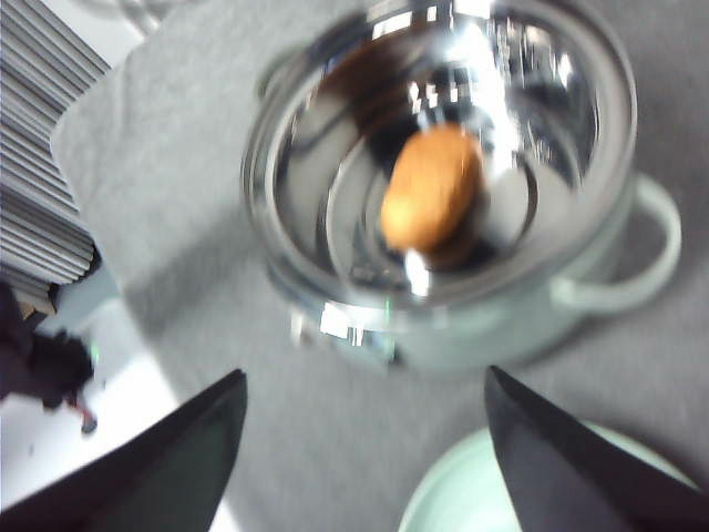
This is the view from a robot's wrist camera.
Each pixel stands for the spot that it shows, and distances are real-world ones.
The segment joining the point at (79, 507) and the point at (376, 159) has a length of 36.9 cm.
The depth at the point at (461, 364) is 32.0 cm.
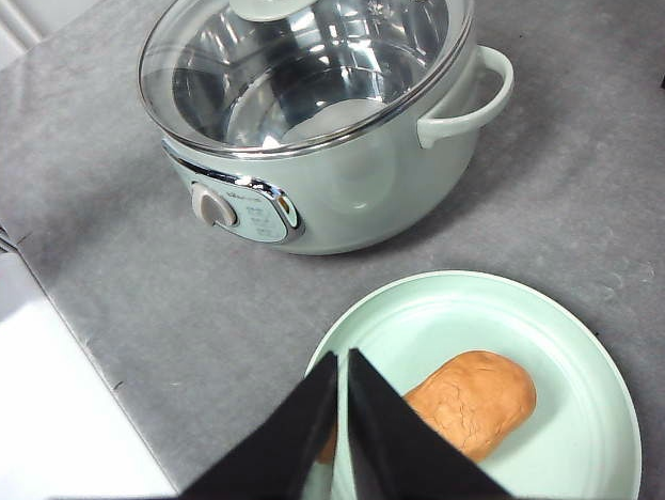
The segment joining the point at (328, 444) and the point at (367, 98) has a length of 39.8 cm.
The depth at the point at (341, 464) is 31.6 cm.
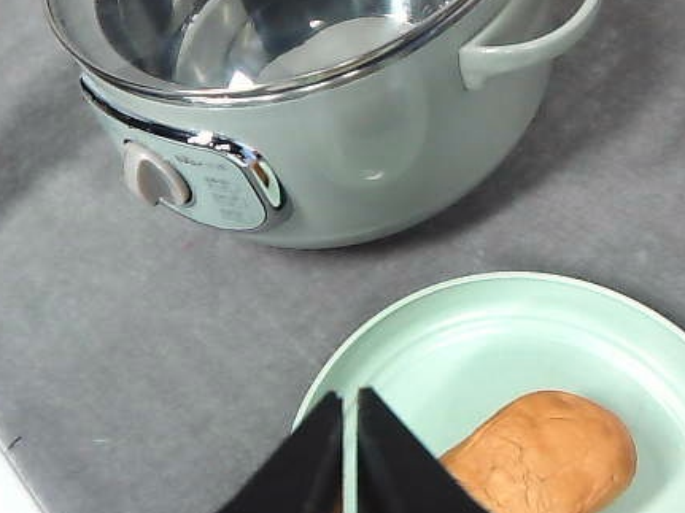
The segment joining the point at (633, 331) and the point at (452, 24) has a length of 15.7 cm.
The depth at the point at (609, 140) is 39.3 cm.
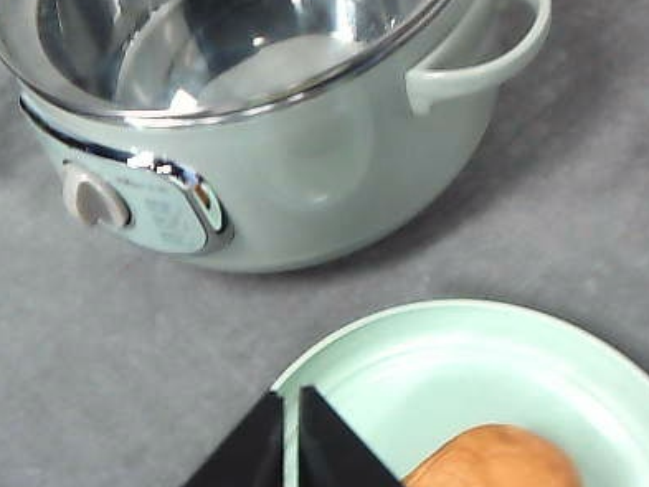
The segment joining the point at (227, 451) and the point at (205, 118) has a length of 20.9 cm.
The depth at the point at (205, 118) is 29.2 cm.
